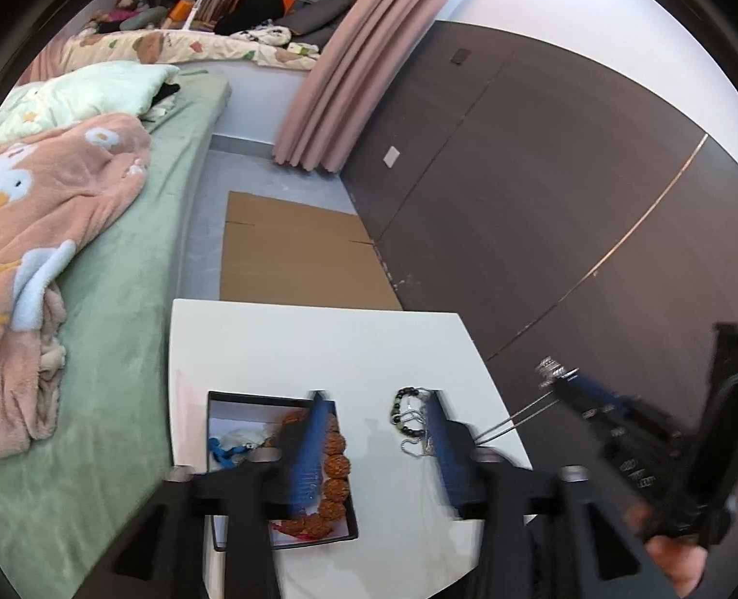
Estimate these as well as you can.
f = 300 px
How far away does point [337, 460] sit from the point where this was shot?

approx. 190 millimeters

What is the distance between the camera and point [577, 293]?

approx. 612 millimeters

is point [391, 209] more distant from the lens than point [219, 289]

yes

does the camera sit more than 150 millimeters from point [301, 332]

yes

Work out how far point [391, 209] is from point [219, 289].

approx. 808 millimeters

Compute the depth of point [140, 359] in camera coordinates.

approx. 221 millimeters

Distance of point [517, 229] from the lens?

approx. 770 millimeters

